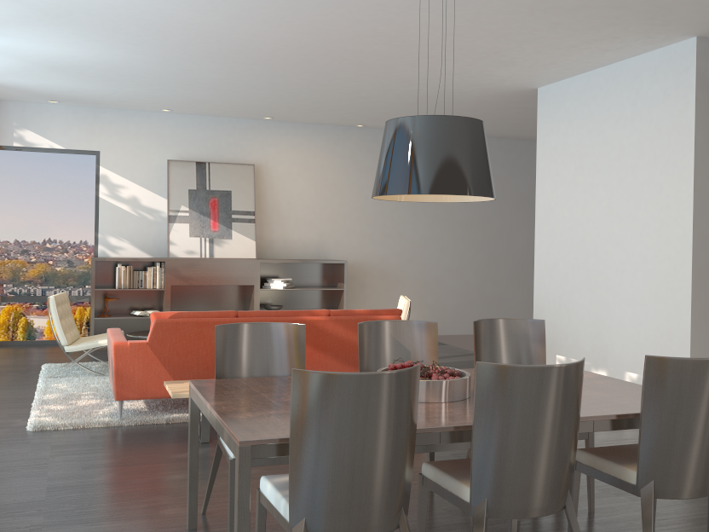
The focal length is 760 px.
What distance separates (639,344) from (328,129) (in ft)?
19.3

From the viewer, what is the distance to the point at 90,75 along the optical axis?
8008 mm

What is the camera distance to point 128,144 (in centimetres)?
1013

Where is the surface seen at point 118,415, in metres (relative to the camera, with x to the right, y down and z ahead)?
(-1.82, 1.15, 5.82)

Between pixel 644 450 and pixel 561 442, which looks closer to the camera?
pixel 561 442

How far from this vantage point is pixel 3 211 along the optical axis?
31.8 ft

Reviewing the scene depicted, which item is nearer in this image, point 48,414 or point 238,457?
point 238,457

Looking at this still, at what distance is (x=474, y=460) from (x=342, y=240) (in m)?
8.53

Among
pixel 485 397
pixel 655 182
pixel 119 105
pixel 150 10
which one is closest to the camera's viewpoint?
pixel 485 397

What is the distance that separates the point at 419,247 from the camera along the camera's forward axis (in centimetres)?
1170

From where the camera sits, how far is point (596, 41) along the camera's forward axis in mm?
6383

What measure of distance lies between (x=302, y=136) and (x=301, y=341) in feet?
24.3

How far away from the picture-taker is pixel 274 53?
695 centimetres

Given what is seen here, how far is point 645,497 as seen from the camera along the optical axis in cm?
309

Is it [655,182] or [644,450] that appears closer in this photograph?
[644,450]

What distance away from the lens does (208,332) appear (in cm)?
576

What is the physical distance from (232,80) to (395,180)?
5.38 m

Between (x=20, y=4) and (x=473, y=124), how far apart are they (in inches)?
160

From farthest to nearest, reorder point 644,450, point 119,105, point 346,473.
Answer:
point 119,105 > point 644,450 > point 346,473

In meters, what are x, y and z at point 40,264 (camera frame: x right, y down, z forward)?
(-4.13, -0.02, 9.87)

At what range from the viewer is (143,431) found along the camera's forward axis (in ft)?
18.0

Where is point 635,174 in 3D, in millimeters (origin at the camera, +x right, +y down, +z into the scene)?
(2542, -830, 6865)

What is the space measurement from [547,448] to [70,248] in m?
8.53
